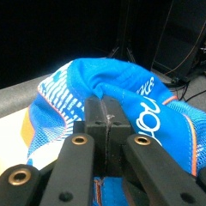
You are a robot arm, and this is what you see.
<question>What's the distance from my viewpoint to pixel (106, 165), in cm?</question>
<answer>roughly 8.7 centimetres</answer>
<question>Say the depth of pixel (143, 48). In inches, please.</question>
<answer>roughly 64.0 inches</answer>
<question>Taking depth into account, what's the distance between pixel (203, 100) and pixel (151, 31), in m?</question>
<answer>roughly 0.682 metres</answer>
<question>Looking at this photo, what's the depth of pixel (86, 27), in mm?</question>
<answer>roughly 1276 millimetres</answer>
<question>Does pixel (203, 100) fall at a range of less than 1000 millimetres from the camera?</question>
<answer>no</answer>
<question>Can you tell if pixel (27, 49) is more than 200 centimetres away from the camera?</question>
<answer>no</answer>
